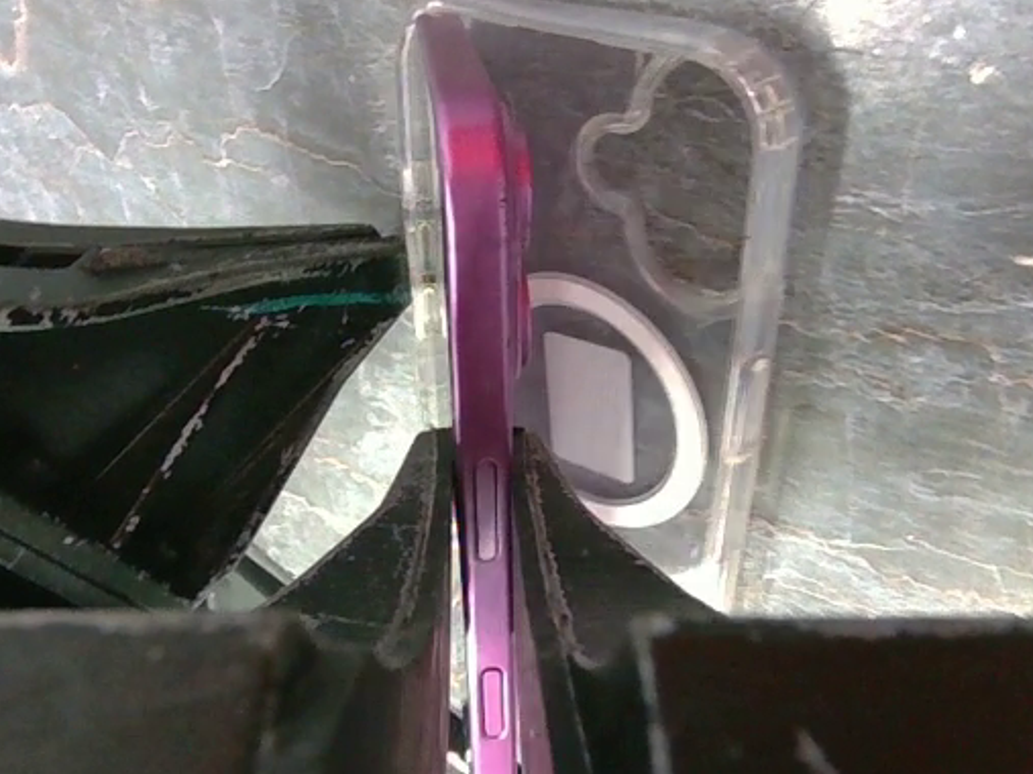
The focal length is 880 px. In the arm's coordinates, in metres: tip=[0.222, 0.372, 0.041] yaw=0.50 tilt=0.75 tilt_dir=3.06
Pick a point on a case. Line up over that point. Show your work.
Case: pixel (661, 249)
Going straight down, the gripper lands at: (593, 371)
Error right in the picture: about 0.013 m
Error up in the picture: about 0.030 m
Picture right, in the arm's axes = (cos(yaw), sin(yaw)) = (cos(0.50), sin(0.50)) = (0.878, 0.479)
Picture up, in the arm's axes = (-sin(yaw), cos(yaw)) = (-0.479, 0.878)
Move = error right * picture right + error up * picture up = 0.013 * (0.878, 0.479) + 0.030 * (-0.479, 0.878) = (-0.003, 0.033) m
Goal = tip + move = (0.222, 0.372) + (-0.003, 0.033) = (0.219, 0.405) m
Distance to move = sqrt((-0.003)^2 + 0.033^2) = 0.033 m
Lined up before the move (within 0.02 m)? 0.033 >= 0.02, so no
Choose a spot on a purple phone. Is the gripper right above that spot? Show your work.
Purple phone: pixel (479, 147)
Going straight down, the gripper lands at: (593, 371)
Error right in the picture: about 0.015 m, ignoring height (the point only appears left of the landing spot because of the viewpoint)
Error up in the picture: about 0.059 m
Picture right, in the arm's axes = (cos(yaw), sin(yaw)) = (cos(0.50), sin(0.50)) = (0.878, 0.479)
Picture up, in the arm's axes = (-sin(yaw), cos(yaw)) = (-0.479, 0.878)
Move = error right * picture right + error up * picture up = 0.015 * (0.878, 0.479) + 0.059 * (-0.479, 0.878) = (-0.015, 0.059) m
Goal = tip + move = (0.222, 0.372) + (-0.015, 0.059) = (0.207, 0.431) m
Distance to move = sqrt((-0.015)^2 + 0.059^2) = 0.061 m
Lined up (within 0.02 m)? 0.061 >= 0.02, so no
